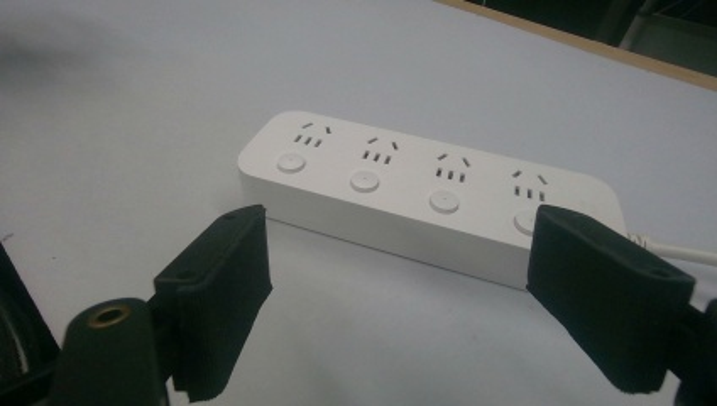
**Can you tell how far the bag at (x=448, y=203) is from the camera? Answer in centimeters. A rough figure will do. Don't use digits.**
Can't see any bag.

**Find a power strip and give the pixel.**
(x=423, y=192)

